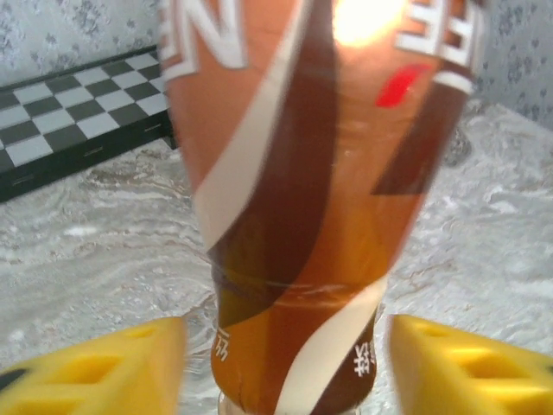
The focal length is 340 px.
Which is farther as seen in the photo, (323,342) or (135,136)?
(135,136)

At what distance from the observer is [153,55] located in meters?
0.545

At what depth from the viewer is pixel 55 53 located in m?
0.496

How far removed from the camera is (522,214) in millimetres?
419

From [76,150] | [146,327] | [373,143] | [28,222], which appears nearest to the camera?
[373,143]

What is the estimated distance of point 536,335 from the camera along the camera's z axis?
0.318 m

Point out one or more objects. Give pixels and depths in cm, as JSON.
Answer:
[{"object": "orange-and-brown labelled bottle", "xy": [302, 216], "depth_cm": 5.9}]

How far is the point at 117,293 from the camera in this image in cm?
32.1

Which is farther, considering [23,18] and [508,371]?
[23,18]

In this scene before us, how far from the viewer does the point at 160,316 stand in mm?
309

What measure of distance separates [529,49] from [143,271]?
71.5 centimetres

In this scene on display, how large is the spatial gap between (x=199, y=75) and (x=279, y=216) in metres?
0.027

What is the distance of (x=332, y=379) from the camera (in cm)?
7.3

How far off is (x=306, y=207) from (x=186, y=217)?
0.345 m

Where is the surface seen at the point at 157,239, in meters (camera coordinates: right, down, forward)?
(-0.132, 0.033, 0.364)

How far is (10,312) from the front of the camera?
0.302m

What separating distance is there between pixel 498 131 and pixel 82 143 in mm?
599

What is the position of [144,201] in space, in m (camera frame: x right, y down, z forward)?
(-0.160, -0.008, 0.397)
